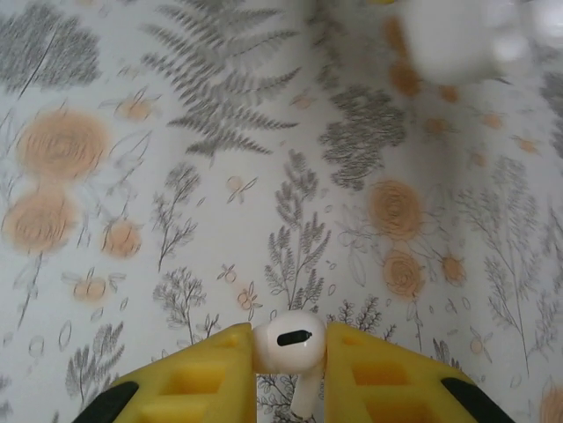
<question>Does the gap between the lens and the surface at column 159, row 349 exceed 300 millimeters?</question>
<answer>no</answer>
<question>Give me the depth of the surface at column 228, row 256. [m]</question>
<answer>about 0.184 meters</answer>
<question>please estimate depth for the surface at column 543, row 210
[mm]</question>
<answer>about 260 millimeters</answer>
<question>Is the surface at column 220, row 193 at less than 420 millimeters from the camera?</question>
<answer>yes</answer>
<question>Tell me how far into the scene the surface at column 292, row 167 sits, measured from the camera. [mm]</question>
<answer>about 210 millimeters</answer>
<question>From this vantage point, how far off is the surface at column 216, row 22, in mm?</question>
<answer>about 224 millimeters</answer>
